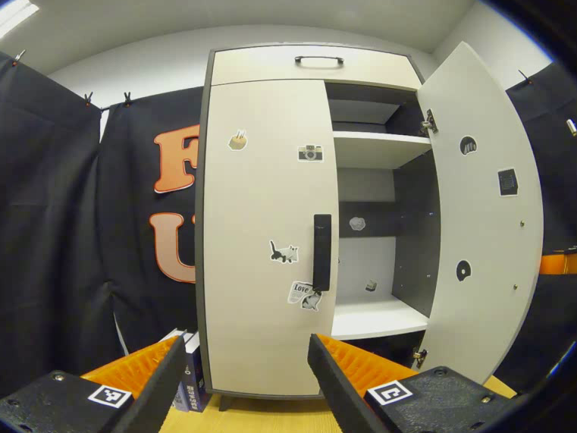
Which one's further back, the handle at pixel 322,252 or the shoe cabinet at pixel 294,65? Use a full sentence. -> Of the pair the handle at pixel 322,252 and the shoe cabinet at pixel 294,65, the one farther out is the shoe cabinet.
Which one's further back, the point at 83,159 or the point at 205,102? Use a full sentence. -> Of the pair the point at 83,159 and the point at 205,102, the one farther out is the point at 83,159.
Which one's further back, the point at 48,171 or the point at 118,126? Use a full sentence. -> Of the pair the point at 48,171 and the point at 118,126, the one farther out is the point at 118,126.
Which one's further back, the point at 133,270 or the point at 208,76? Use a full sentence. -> Of the pair the point at 133,270 and the point at 208,76, the one farther out is the point at 133,270.
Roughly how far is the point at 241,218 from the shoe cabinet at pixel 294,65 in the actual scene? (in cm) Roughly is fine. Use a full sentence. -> In the real scene, the point at 241,218 and the shoe cabinet at pixel 294,65 are separated by 42 centimeters, point to point.
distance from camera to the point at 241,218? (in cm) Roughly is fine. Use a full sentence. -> Seen from the camera, the point at 241,218 lies at a depth of 44 centimeters.
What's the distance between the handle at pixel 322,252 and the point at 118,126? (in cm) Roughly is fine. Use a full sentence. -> A string stretched from the handle at pixel 322,252 to the point at 118,126 would measure 113 centimeters.
